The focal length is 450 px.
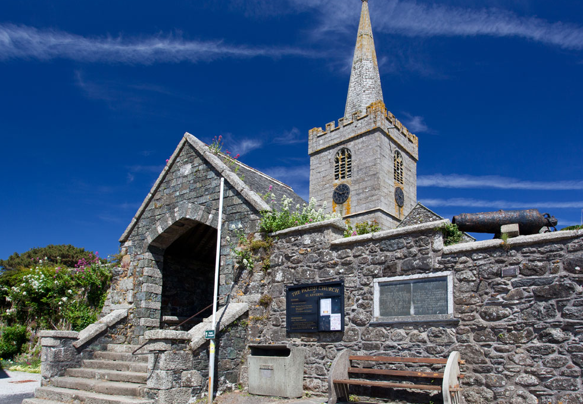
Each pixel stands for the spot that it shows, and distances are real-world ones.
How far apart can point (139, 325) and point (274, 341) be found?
365 cm

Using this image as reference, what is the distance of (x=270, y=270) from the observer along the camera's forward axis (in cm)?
858

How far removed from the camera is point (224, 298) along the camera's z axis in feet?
29.1

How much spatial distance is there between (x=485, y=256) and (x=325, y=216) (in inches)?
152

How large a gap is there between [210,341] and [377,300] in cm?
282

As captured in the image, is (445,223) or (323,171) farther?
(323,171)

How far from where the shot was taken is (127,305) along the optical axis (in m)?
10.3

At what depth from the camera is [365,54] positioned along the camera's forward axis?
36.0 meters

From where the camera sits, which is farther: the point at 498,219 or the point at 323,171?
the point at 323,171

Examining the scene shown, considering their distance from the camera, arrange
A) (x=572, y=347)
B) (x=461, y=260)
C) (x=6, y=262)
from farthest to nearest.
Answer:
(x=6, y=262) → (x=461, y=260) → (x=572, y=347)

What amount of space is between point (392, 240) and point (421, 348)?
5.47 ft

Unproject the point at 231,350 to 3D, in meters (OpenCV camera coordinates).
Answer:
(-1.05, 2.63, 8.04)

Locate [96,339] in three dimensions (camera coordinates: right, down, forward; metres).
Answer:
(-4.06, 2.87, 9.50)

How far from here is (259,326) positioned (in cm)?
835

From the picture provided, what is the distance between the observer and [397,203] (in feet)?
108

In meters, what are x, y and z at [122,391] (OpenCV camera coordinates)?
(-2.70, 3.03, 7.26)

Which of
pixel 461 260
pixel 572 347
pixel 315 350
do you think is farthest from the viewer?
pixel 315 350

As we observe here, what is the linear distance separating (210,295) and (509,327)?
336 inches

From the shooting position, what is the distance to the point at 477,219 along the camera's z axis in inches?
271

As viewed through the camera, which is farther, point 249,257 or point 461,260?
point 249,257

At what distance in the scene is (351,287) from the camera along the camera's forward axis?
24.4ft

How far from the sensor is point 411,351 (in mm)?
6570

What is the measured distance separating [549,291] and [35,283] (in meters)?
13.0
